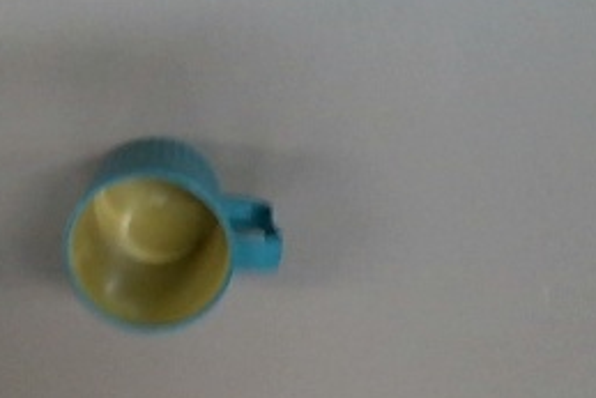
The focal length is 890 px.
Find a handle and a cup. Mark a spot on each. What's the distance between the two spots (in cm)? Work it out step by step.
Handle: pixel (251, 224), depth ≈ 50.0 cm
Cup: pixel (159, 240), depth ≈ 52.1 cm
Difference in the image plane ≈ 5.3 cm
Depth difference = 52.1 - 50.0 = 2.1 cm
Distance = √(difference in the image plane² + depth difference²) = √(5.3² + 2.1²) = 5.7 cm
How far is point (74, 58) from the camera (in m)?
0.494
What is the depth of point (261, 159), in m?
0.509
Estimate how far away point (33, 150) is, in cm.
51.3
